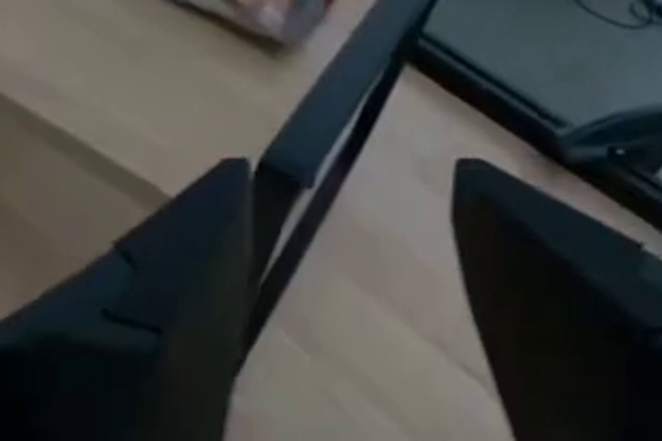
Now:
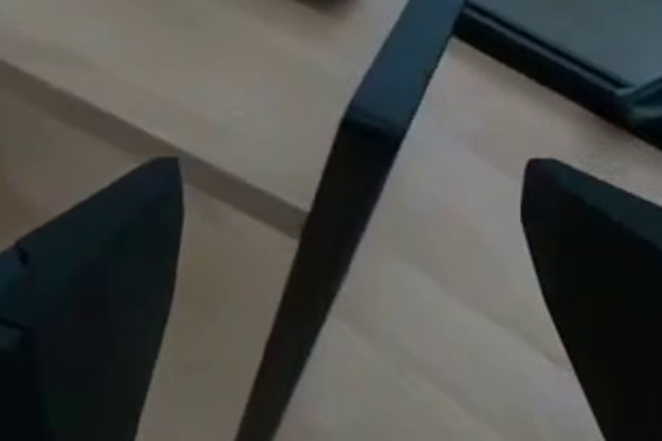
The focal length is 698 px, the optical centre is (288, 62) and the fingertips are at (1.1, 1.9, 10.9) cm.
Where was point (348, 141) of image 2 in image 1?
[263, 180]
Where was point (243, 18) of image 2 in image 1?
[198, 61]
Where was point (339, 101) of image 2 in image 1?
[264, 142]
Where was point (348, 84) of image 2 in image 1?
[274, 127]
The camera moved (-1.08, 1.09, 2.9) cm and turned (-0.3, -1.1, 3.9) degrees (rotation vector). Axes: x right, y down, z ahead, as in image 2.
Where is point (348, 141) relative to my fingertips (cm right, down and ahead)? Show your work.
Match in image 1: (263, 180)
Lens distortion: small
With the camera's turn undone = (263, 180) rotated by (0.3, 1.1, -3.9) degrees = (284, 177)
Parallax in x = 284 - 348 = -64 px
Pixels from centre = 284 - 288 = -4 px
Depth = (focal length · move right - pixels from centre · move ahead) / parallax = (698 · (-1.08) - (-4) · 2.9) / (-64) = (-753.84 - (-11.6)) / (-64) = -742.24 / (-64) = 11.6 cm
Right of the camera = (x - centre x) · depth / focal length = (348 - 288) · 11.6 / 698 = 1.0 cm
Down from the camera = (y - centre y) · depth / focal length = (141 - 62) · 11.6 / 698 = 1.3 cm
Offset = (right, down, depth) - fingertips = (1.0, 1.3, 11.6) - (1.1, 1.9, 10.9) = (-0.1, -0.6, 0.7) cm
Would the fingertips close on that exact spot? maybe
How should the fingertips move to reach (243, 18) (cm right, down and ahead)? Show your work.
Match in image 1: (198, 61)
Lens distortion: small
With the camera's turn undone = (198, 61) rotated by (0.3, 1.1, -3.9) degrees = (212, 63)
Parallax in y = 63 - 18 = 45 px
Pixels from centre = 63 - 62 = 1 px
Depth = (focal length · move down - pixels from centre · move ahead) / parallax = (698 · 1.09 - 1 · 2.9) / 45 = (760.82 - 2.9) / 45 = 757.92 / 45 = 16.8 cm
Right of the camera = (x - centre x) · depth / focal length = (243 - 288) · 16.8 / 698 = -1.1 cm
Down from the camera = (y - centre y) · depth / focal length = (18 - 62) · 16.8 / 698 = -1.1 cm
Offset = (right, down, depth) - fingertips = (-1.1, -1.1, 16.8) - (1.1, 1.9, 10.9) = (-2.2, -3.0, 5.9) cm
Would the fingertips close on that exact spot? no
